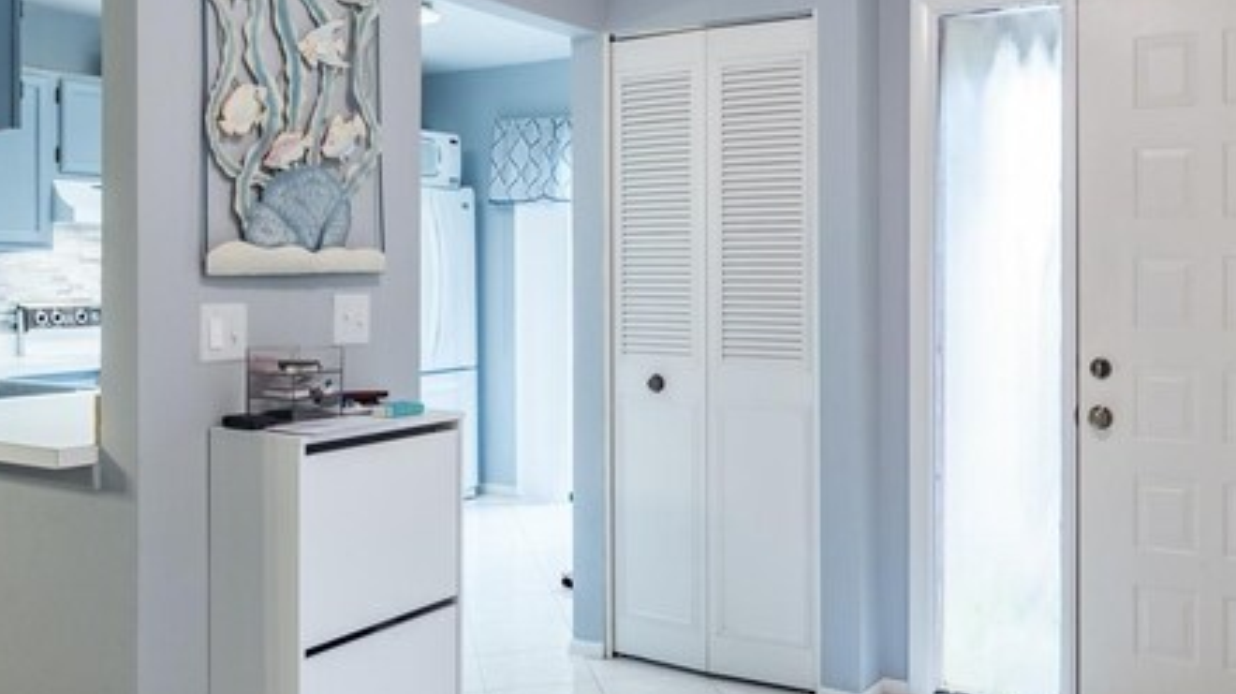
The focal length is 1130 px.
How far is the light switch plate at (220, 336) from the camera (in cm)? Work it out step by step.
Endpoints: (223, 303), (223, 361)
Actual span ~ 12.9 cm
Apparent span = 361 - 303 = 58 px
Depth = focal length * actual span / apparent span = 1130 * 12.9 / 58 = 251.3 cm
